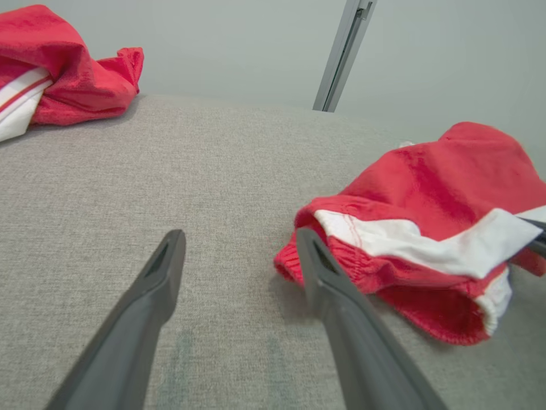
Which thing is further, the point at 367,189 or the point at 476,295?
the point at 367,189

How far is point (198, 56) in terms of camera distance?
58.5 centimetres

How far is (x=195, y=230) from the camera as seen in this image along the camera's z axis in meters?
0.19

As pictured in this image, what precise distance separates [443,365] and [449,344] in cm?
1.5

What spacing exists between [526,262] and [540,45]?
2.667ft

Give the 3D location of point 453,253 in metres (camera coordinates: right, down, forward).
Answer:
(0.091, 0.025, 0.150)

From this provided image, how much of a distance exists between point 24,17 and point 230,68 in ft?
1.47

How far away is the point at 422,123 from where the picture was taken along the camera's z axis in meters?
0.81

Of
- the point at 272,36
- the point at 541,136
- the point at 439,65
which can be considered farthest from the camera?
the point at 541,136

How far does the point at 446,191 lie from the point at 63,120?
1.045ft

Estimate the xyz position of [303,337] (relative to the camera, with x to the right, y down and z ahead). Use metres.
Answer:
(0.016, 0.072, 0.156)

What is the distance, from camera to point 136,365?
59 millimetres

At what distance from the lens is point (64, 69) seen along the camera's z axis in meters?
0.22

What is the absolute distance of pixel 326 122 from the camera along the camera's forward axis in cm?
39.0

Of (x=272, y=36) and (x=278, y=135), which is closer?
(x=278, y=135)

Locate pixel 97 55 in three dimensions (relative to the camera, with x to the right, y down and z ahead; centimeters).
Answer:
(-36.2, -30.9, 53.7)

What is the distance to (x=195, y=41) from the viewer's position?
0.56 meters

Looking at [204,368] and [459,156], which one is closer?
[204,368]

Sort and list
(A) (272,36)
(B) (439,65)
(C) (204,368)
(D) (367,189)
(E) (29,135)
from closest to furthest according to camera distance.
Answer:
1. (C) (204,368)
2. (D) (367,189)
3. (E) (29,135)
4. (A) (272,36)
5. (B) (439,65)

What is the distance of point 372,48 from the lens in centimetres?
65.5

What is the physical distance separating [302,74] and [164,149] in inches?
20.05

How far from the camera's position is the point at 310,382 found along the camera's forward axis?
0.14 meters

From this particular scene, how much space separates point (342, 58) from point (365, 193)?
1.925 ft
